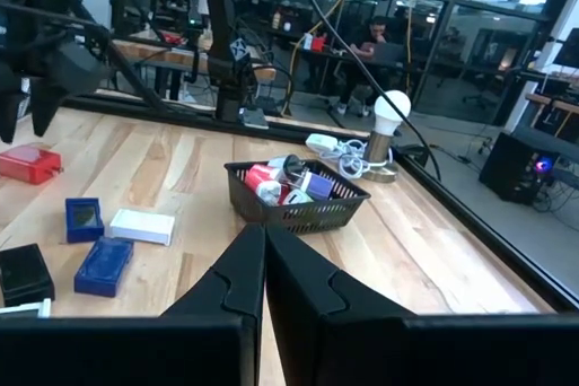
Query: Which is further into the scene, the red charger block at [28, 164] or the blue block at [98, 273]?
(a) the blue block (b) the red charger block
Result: b
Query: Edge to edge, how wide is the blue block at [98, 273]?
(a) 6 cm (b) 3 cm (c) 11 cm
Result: b
